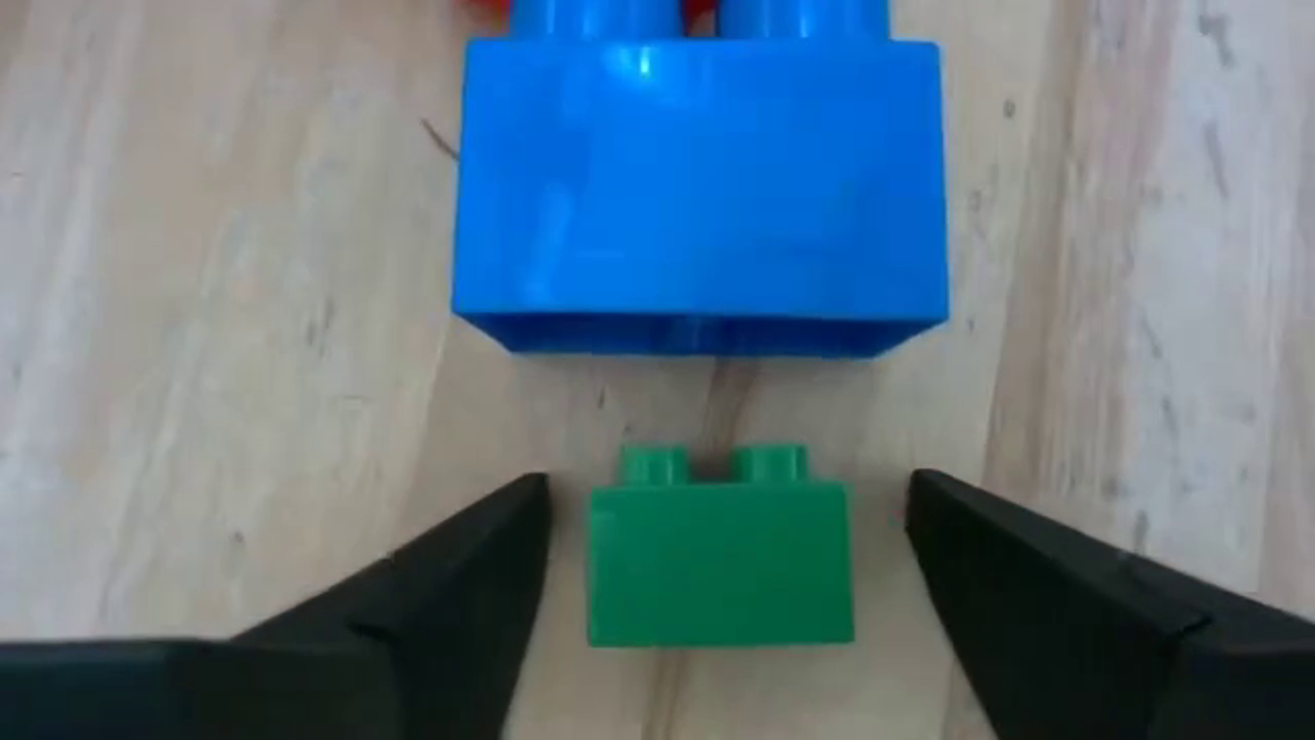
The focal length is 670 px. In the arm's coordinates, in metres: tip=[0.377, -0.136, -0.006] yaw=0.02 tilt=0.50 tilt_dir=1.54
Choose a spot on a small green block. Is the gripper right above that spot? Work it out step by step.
Small green block: at (720, 543)
Spot straight below the gripper: (724, 492)
Gap right in the picture ≈ -0.004 m
Gap up in the picture ≈ -0.006 m
Picture right, in the arm's axes = (cos(yaw), sin(yaw)) = (cos(0.02), sin(0.02)) = (1.000, 0.020)
Picture up, in the arm's axes = (-sin(yaw), cos(yaw)) = (-0.020, 1.000)
Move = gap right · picture right + gap up · picture up = -0.004 · (1.000, 0.020) + (-0.006) · (-0.020, 1.000) = (-0.004, -0.006) m
New position = tip + move = (0.377, -0.136) + (-0.004, -0.006) = (0.373, -0.142) m
Length of the move = √((-0.004)² + (-0.006)²) = 0.007 m
Lined up (within 0.02 m)? 0.007 < 0.02, so yes
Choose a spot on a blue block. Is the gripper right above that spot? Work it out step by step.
Blue block: at (699, 188)
Spot straight below the gripper: (724, 492)
Gap right in the picture ≈ -0.006 m
Gap up in the picture ≈ 0.040 m
Picture right, in the arm's axes = (cos(yaw), sin(yaw)) = (cos(0.02), sin(0.02)) = (1.000, 0.020)
Picture up, in the arm's axes = (-sin(yaw), cos(yaw)) = (-0.020, 1.000)
Move = gap right · picture right + gap up · picture up = -0.006 · (1.000, 0.020) + 0.040 · (-0.020, 1.000) = (-0.007, 0.040) m
New position = tip + move = (0.377, -0.136) + (-0.007, 0.040) = (0.370, -0.096) m
Length of the move = √((-0.007)² + 0.040²) = 0.041 m
Lined up (within 0.02 m)? 0.041 ≥ 0.02, so no
